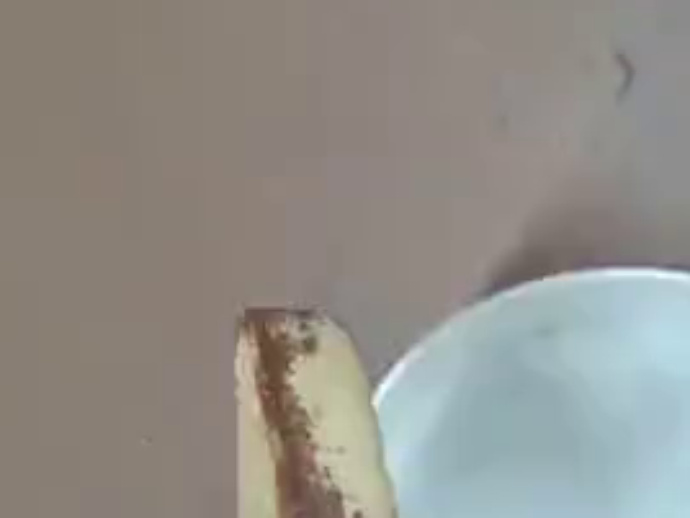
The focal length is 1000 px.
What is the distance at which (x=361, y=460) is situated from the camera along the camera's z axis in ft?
0.457

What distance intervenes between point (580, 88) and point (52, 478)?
0.796 ft

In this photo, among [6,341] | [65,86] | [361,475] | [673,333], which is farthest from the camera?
[6,341]

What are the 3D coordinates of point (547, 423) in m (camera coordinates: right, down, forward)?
(0.058, 0.048, 0.283)

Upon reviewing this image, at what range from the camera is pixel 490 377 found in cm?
28.6

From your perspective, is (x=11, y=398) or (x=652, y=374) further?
(x=11, y=398)

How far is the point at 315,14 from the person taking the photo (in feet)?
1.030

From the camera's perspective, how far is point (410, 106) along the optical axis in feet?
0.990

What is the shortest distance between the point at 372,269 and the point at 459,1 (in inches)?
3.29

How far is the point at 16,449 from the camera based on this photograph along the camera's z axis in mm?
387

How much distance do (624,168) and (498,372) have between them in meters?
0.067

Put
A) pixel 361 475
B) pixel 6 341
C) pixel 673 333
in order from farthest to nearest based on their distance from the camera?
pixel 6 341 → pixel 673 333 → pixel 361 475

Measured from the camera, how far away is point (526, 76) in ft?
0.935

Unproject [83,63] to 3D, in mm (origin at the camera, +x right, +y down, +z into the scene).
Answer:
(-91, -68, 355)

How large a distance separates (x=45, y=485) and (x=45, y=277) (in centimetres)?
8.1

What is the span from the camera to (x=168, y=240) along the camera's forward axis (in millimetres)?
346

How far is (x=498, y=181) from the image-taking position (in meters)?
0.291

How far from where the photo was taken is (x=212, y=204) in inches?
13.24

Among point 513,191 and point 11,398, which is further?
point 11,398

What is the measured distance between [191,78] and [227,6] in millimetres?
26

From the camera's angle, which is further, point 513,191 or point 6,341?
point 6,341

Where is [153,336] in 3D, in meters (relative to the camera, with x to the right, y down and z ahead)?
(-0.067, 0.028, 0.352)
